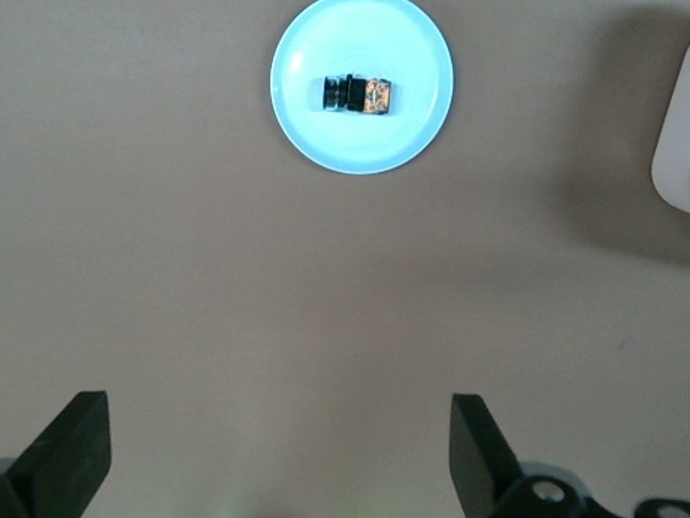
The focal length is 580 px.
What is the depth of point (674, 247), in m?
0.623
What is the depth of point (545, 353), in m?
0.652
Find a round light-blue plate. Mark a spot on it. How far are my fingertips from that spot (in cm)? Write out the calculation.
Where the fingertips would meet: pixel (280, 425), depth ≈ 16.4 cm
Round light-blue plate: pixel (363, 32), depth ≈ 58.9 cm
Forward = object depth - fingertip depth = 58.9 - 16.4 = 42.5 cm
Right of the fingertips ≈ 5.8 cm
Down from the fingertips ≈ -24.0 cm
Total distance = √(forward² + right² + down²) = √(42.5² + 5.8² + (-24.0)²) = 49.2 cm
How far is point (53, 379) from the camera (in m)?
0.688
